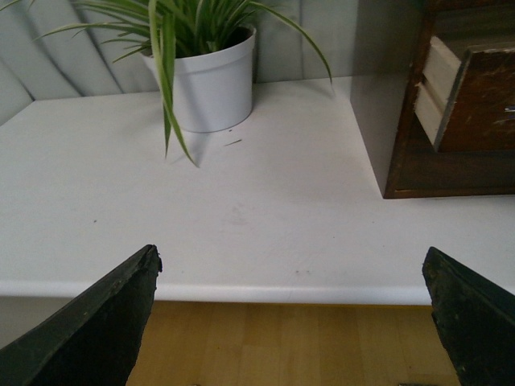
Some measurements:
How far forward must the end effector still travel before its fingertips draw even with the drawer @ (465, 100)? 14.3 centimeters forward.
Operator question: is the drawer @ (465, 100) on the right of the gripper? yep
